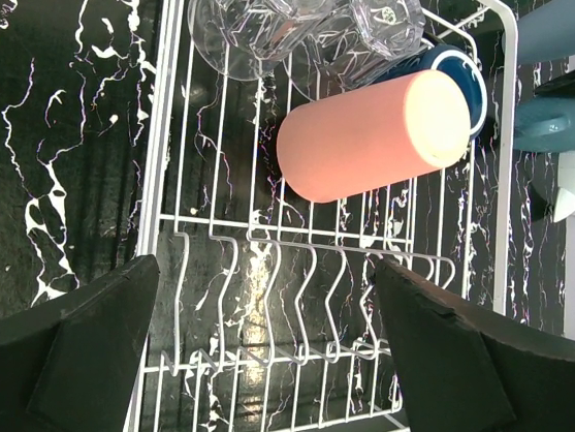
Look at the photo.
if the hand moves 20 centimeters straight ahead, does it still fall short of the salmon-pink tumbler
(Y/N)
=> N
Looking at the gripper, is the salmon-pink tumbler off to its left or its right?
=> right
is the navy mug at pixel [449, 60] more right than the gripper fingers
(Y/N)
=> Y
What is the remaining forward travel for the fingers to reach the navy mug at pixel [449, 60] in centimeters?
=> 22.0 centimeters
